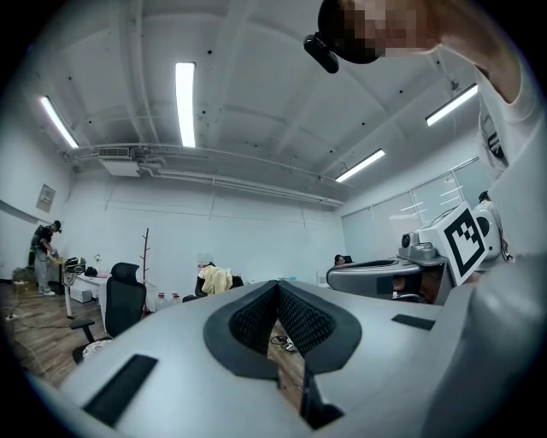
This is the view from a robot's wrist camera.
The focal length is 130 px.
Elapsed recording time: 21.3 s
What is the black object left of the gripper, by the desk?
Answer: An office chair
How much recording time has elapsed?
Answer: 21.3 s
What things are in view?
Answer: Gripper, office chair, desks, ceiling lights, coat rack, people, marker cube
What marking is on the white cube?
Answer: It has a black and white square fiducial marker pattern.
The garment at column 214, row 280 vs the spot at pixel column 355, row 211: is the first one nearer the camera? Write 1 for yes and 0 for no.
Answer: 1
